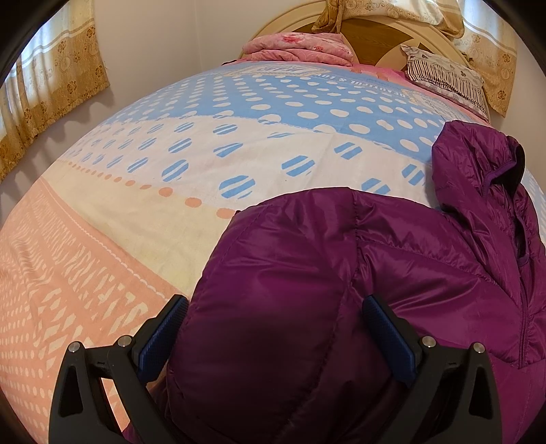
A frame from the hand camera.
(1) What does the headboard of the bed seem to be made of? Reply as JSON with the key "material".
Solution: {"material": "wood"}
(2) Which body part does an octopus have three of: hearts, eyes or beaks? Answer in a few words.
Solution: Hearts
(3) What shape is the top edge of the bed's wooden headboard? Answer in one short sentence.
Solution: The top edge of the headboard is curved like an arch.
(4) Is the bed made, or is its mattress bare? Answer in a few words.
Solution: Made, with a patterned cover
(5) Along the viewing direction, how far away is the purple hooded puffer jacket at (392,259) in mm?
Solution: 105
